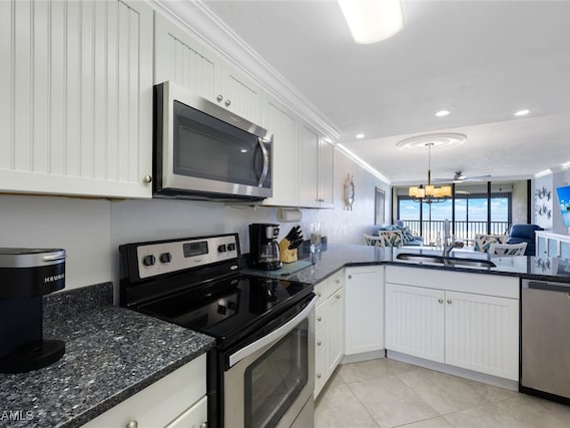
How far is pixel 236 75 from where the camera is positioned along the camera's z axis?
1583 mm

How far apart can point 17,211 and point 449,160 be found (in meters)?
6.33

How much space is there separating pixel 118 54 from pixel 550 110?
3.27 m

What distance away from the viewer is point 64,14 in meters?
0.86

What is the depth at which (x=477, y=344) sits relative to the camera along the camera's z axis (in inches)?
81.5

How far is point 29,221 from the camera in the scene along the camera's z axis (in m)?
1.03

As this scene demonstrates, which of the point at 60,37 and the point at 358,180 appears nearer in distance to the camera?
the point at 60,37

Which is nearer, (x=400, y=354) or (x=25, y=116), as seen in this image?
(x=25, y=116)

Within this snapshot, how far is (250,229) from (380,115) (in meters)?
1.66

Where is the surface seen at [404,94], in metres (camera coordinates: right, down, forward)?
(0.93, -0.93, 2.18)

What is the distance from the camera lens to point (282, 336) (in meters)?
1.28

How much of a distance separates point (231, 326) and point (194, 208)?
2.90 feet

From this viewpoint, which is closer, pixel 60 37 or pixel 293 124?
pixel 60 37

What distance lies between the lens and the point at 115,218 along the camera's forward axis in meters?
1.29

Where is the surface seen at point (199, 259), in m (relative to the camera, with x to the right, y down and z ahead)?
(-0.48, 0.25, 1.58)

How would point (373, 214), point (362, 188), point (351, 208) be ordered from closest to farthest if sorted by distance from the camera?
1. point (351, 208)
2. point (362, 188)
3. point (373, 214)

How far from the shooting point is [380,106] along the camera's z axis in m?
2.43

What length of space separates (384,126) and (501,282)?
5.87ft

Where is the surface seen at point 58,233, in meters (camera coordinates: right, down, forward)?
(-0.89, 0.07, 1.10)

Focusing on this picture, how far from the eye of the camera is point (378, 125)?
116 inches

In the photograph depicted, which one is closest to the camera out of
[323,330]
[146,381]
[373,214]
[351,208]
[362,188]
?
[146,381]

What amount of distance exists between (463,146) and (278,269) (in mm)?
4108

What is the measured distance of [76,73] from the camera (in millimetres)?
887
